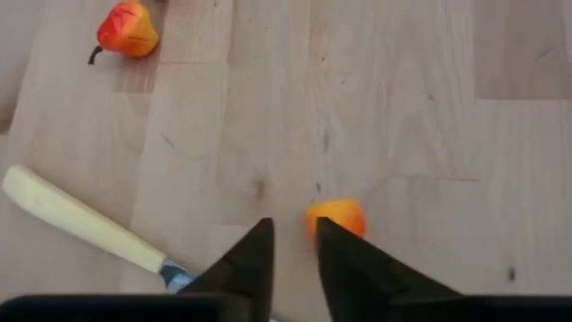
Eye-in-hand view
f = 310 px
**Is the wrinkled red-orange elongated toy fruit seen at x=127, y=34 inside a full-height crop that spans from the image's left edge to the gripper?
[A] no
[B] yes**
B

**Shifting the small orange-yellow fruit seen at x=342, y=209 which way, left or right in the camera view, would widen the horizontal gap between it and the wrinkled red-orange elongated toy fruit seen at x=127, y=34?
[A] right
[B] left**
A

